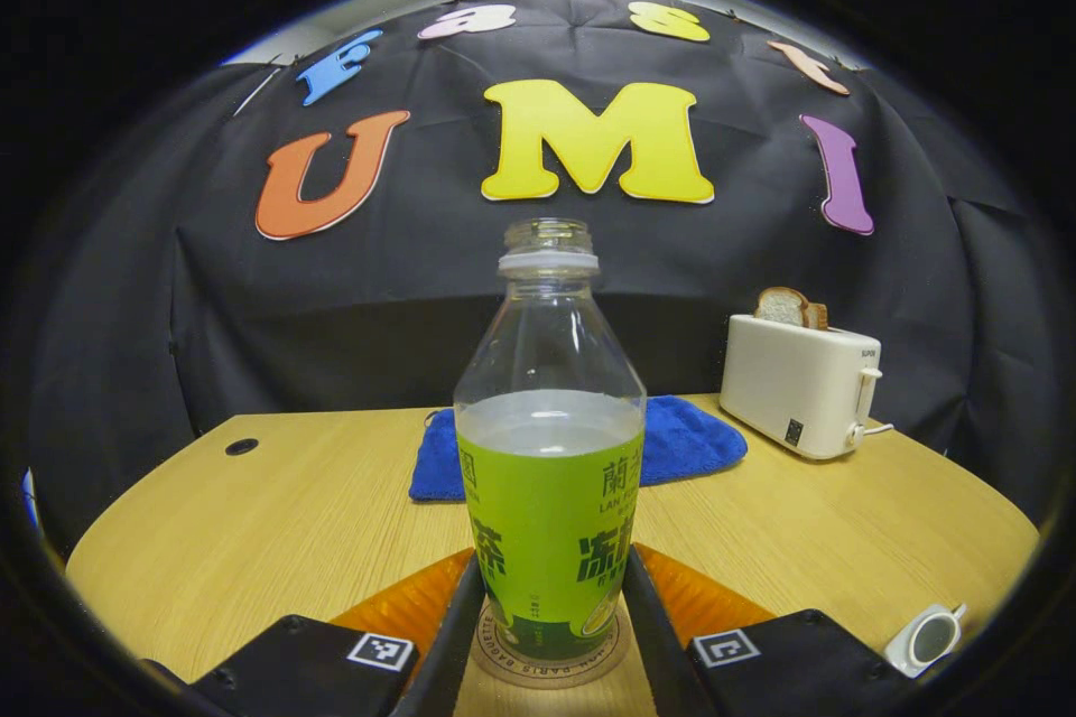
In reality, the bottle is 2.0 inches wide.
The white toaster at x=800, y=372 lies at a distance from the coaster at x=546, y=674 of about 14.7 inches.
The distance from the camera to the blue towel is 13.2 inches.
